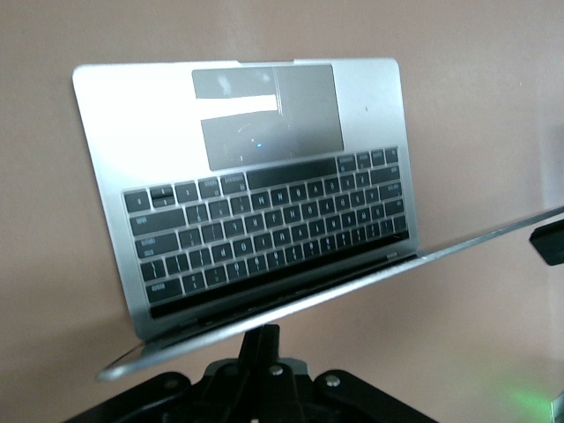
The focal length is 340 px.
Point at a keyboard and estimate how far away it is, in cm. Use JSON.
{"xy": [206, 233], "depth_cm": 28.7}
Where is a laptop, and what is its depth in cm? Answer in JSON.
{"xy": [256, 185], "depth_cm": 30.3}
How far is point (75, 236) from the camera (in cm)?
24.9
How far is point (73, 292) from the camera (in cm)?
25.2
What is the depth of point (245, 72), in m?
0.292
